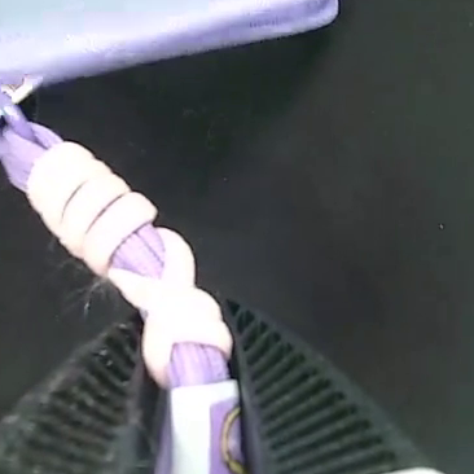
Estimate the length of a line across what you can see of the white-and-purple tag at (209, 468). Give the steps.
Real size ≈ 1.3 cm
Edge pixels: (173, 473), (244, 465)
Size in the image = sqrt((244 - 173)^2 + (473 - 465)^2) = 71 px
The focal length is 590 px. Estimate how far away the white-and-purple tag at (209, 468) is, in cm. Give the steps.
Depth = focal length * real size / size in the image = 590 * 1.3 / 71 = 10.8 cm
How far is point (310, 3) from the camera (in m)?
0.295
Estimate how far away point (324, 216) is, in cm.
31.3
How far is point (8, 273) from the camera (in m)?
0.258
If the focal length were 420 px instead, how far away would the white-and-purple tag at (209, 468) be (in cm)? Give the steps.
Depth = focal length * real size / size in the image = 420 * 1.3 / 71 = 7.7 cm
